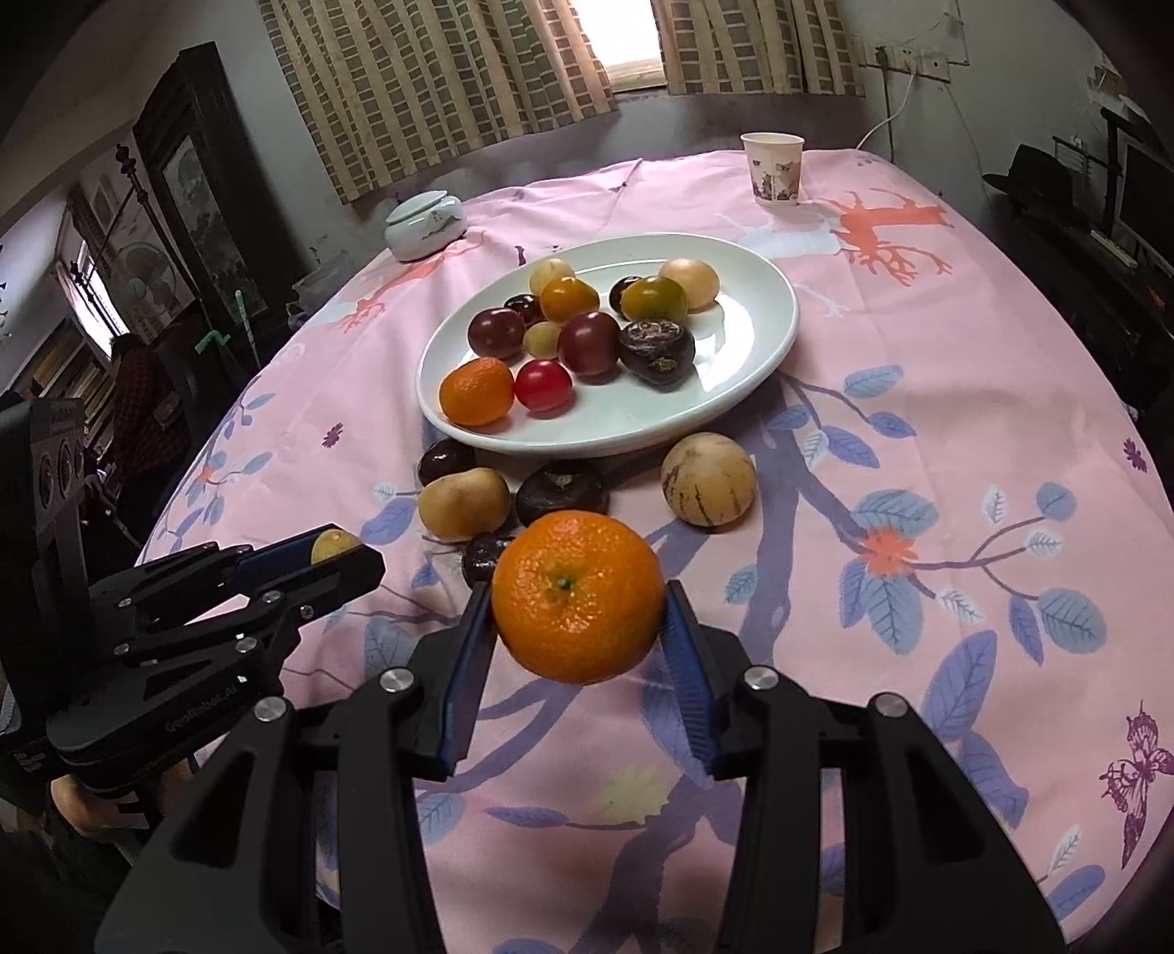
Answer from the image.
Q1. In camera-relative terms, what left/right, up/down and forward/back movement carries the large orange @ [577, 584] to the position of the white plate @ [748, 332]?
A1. 107 millimeters right, then 118 millimeters up, then 158 millimeters forward

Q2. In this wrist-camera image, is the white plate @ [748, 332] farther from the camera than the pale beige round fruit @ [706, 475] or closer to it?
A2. farther

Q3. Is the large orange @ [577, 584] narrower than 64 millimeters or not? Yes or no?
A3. yes

